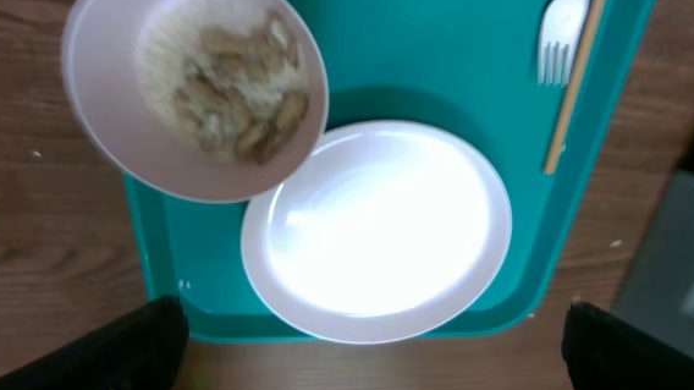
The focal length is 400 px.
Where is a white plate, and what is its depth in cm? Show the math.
Pixel: (378, 220)
Opposite edges: (284, 322), (474, 149)
Size in pixels = √((474 - 284)² + (322 - 149)²) = 257 px
Physical size ≈ 18.6 cm
Depth = focal length × physical size / size in pixels = 400 × 18.6 / 257 = 28.9 cm
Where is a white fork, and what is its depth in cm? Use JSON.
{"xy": [565, 23], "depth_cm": 23.5}
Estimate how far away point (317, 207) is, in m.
0.275
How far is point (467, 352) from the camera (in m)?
0.367
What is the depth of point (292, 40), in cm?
21.4
